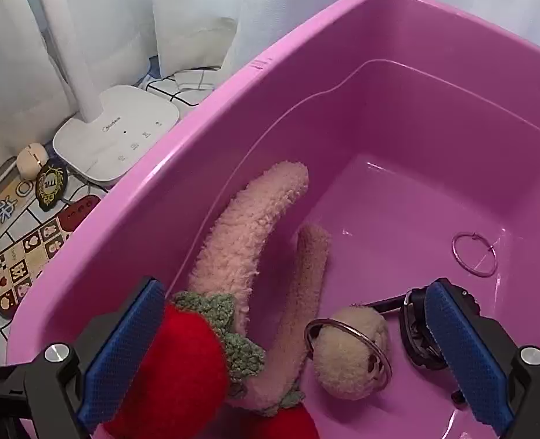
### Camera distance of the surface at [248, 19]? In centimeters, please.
I'd estimate 26.8cm.

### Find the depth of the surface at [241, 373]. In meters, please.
Its depth is about 0.151m.

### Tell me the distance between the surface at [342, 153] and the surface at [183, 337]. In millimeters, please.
Close to 254mm.

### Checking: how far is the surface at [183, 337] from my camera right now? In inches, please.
I'd estimate 5.2in.

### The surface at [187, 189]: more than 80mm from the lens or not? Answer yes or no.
yes

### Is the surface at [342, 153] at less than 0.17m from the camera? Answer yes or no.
no

